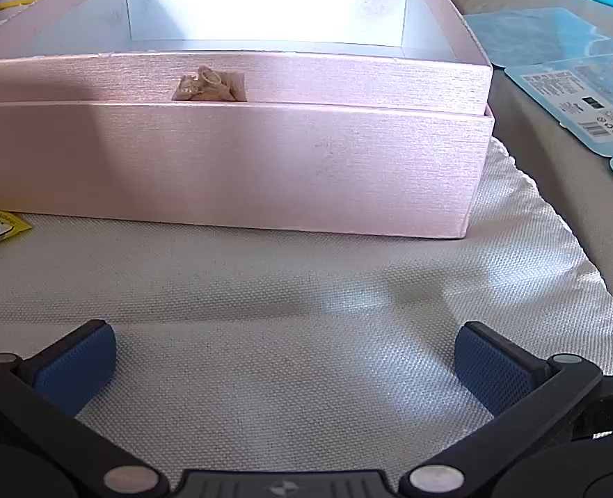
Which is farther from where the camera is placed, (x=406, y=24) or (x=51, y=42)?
(x=406, y=24)

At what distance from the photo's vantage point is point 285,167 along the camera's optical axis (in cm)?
16.7

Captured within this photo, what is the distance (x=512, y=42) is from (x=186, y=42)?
465 mm

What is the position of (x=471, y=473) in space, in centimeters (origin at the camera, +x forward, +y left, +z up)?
(6.0, -2.1, -2.9)

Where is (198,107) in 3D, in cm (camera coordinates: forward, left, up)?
(15.4, 3.3, 4.4)

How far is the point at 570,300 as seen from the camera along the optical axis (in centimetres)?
16.1

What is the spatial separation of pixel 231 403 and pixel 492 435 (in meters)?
0.08

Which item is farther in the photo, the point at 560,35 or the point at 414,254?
the point at 560,35

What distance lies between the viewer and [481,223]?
190mm

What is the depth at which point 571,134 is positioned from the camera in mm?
426

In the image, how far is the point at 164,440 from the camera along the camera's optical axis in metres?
0.13

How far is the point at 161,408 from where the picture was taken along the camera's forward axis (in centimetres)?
13.3

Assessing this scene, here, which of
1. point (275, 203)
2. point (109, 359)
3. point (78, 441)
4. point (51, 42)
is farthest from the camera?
point (51, 42)

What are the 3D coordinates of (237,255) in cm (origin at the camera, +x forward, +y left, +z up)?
(17.8, 2.4, -0.2)

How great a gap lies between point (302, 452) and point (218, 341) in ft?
0.14

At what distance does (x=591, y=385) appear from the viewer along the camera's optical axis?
0.256 feet

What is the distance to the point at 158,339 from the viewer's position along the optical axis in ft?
0.49

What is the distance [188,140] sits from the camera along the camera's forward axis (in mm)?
162

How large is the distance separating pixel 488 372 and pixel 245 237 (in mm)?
100

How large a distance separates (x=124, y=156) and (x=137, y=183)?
0.01m

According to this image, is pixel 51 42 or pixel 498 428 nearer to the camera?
pixel 498 428

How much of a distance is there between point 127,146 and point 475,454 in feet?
0.48

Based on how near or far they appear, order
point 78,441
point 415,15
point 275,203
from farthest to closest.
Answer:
point 415,15 → point 275,203 → point 78,441
